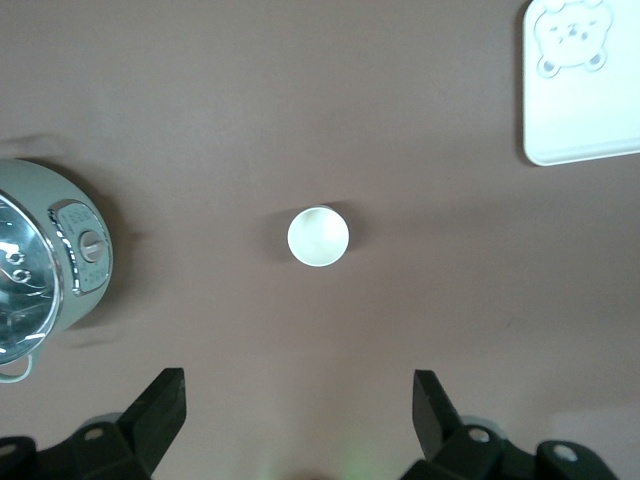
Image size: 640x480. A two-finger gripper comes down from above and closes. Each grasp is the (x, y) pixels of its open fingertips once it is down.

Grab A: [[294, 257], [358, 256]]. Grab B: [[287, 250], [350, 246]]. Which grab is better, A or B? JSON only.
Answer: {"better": "B", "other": "slips"}

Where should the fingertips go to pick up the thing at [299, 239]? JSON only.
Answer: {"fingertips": [[285, 232], [351, 231]]}

